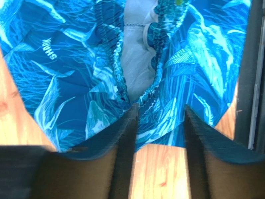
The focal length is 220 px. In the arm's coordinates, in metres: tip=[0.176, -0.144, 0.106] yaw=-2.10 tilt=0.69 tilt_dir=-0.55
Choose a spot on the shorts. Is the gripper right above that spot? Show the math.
Shorts: pixel (57, 76)
Where the gripper would land: (160, 93)
Gap right in the image ≈ -0.105 m
Gap up in the image ≈ 0.011 m
Image right, in the arm's axes = (cos(yaw), sin(yaw)) = (cos(-2.10), sin(-2.10)) = (-0.505, -0.863)
Image up, in the arm's axes = (-sin(yaw), cos(yaw)) = (0.863, -0.505)
Move = gap right * image right + gap up * image up = -0.105 * (-0.505, -0.863) + 0.011 * (0.863, -0.505) = (0.063, 0.085) m
Target = tip + move = (0.176, -0.144) + (0.063, 0.085) = (0.239, -0.059) m
Distance to move = sqrt(0.063^2 + 0.085^2) = 0.106 m
Lined up (within 0.02 m)? 0.106 >= 0.02, so no
